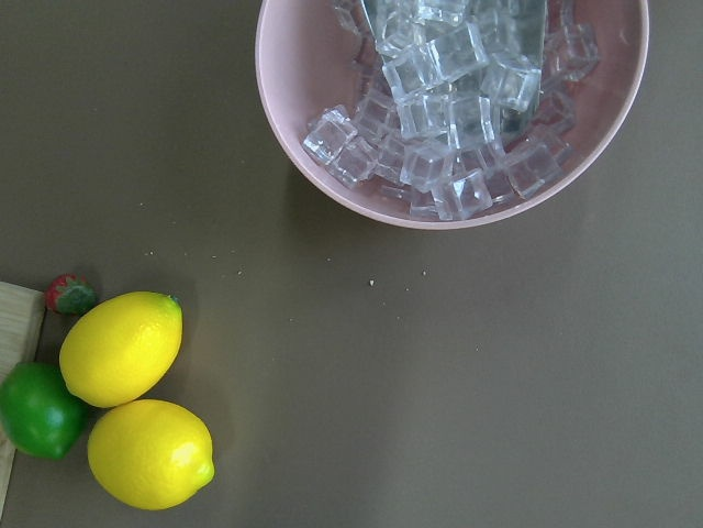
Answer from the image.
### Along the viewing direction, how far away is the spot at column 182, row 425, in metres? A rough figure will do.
Maybe 0.33 metres.

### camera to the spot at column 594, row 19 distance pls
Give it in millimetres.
Approximately 283 millimetres.

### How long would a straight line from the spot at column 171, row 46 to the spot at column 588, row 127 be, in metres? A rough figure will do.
0.31 metres

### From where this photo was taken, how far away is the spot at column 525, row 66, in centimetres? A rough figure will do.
Around 26 centimetres.

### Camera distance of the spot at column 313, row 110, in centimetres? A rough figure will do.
The camera is 33 centimetres from the spot at column 313, row 110.

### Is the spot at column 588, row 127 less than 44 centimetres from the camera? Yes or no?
yes

